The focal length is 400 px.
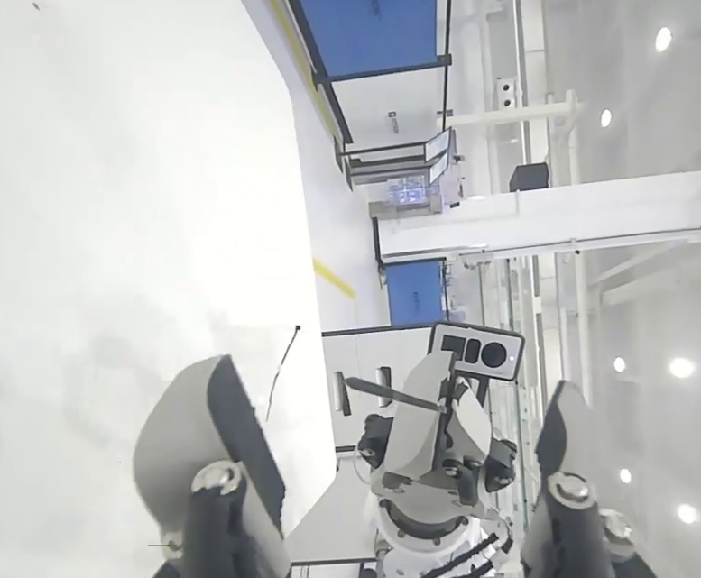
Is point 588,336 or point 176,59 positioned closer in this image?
point 176,59

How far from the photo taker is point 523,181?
3.489 meters

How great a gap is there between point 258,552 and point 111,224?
226 millimetres

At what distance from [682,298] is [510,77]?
2640mm

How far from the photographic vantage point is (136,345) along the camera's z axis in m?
0.251

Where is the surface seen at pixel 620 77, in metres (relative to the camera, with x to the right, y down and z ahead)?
(2.564, -1.922, 3.913)

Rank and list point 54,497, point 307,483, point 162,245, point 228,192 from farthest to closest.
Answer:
1. point 307,483
2. point 228,192
3. point 162,245
4. point 54,497

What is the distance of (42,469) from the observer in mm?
181

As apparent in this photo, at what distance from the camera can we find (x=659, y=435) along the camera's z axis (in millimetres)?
3296

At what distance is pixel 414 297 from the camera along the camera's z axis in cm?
377.6

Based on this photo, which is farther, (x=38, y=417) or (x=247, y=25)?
(x=247, y=25)

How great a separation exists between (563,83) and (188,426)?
5166 millimetres

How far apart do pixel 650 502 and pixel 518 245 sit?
291.5 cm

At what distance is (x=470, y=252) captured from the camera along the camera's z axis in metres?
3.300

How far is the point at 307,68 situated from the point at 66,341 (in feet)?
8.050

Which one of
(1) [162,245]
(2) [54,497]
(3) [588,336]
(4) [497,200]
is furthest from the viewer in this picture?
(3) [588,336]

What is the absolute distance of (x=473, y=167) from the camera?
4179 millimetres

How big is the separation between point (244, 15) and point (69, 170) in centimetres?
34.4

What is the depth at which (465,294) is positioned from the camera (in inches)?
166.56

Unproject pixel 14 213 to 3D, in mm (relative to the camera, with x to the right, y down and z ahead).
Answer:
(-137, -27, 195)

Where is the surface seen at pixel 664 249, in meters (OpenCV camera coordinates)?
(2.874, -0.342, 3.450)

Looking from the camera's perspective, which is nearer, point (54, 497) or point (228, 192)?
point (54, 497)

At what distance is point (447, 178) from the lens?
3.373 m
